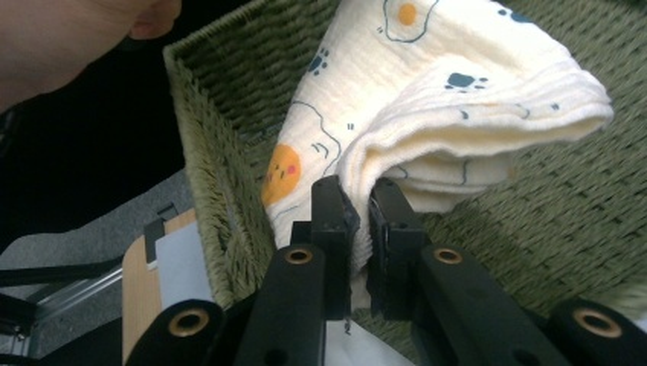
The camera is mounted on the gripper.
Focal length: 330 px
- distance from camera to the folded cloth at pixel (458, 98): 10.3 cm
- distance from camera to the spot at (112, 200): 118.0 cm
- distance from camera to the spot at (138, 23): 15.5 cm
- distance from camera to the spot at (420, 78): 13.0 cm
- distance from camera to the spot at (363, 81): 15.1 cm
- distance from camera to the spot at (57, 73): 14.5 cm
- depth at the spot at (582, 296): 17.2 cm
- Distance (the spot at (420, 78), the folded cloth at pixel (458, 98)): 3.1 cm
